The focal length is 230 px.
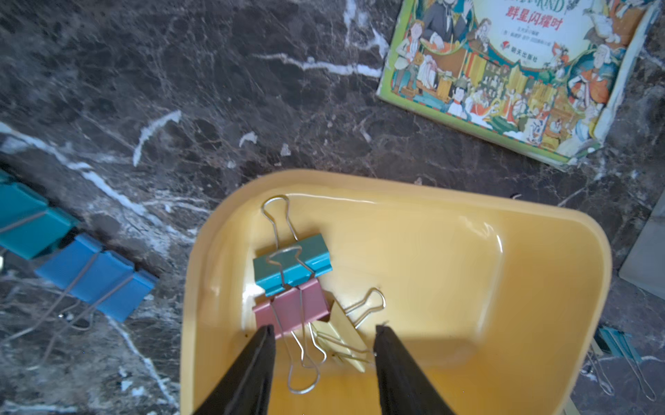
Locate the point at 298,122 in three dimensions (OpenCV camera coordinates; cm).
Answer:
(-1.8, -5.3, 15.6)

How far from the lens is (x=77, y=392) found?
0.16 metres

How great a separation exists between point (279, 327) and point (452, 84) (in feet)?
0.65

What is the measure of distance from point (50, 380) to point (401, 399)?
0.772ft

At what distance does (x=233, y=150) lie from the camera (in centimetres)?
15.2

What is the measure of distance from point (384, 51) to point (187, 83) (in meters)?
0.13

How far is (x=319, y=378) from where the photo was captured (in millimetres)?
185

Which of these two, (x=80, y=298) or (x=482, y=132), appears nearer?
(x=80, y=298)

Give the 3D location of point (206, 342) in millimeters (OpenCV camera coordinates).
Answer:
(-62, 66, 121)

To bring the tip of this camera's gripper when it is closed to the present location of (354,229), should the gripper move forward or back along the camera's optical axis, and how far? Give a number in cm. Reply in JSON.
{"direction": "forward", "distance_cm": 7.8}

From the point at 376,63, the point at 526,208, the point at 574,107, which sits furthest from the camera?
the point at 574,107

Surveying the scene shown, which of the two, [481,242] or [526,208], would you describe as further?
[481,242]

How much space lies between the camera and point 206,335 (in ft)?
0.40

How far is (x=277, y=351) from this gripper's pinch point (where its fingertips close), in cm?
10.5

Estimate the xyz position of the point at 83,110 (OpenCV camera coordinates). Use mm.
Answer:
(-138, -52, 134)

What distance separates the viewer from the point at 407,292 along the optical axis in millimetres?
192

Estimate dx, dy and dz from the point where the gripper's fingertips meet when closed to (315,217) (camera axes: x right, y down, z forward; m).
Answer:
(-0.007, -0.043, 0.071)

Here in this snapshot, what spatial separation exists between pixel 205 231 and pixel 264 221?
66 mm

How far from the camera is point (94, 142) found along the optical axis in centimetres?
13.7

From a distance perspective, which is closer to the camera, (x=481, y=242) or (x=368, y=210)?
(x=368, y=210)

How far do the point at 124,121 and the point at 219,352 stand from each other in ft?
0.47

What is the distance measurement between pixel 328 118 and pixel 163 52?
103mm

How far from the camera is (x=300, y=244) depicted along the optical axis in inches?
6.34

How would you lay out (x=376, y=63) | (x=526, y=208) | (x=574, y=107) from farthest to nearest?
(x=574, y=107) > (x=376, y=63) > (x=526, y=208)

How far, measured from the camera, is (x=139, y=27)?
0.430 feet

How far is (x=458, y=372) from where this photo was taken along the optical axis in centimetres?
20.6

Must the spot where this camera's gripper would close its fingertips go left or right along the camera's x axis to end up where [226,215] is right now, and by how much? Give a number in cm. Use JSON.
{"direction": "left", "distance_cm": 4.0}
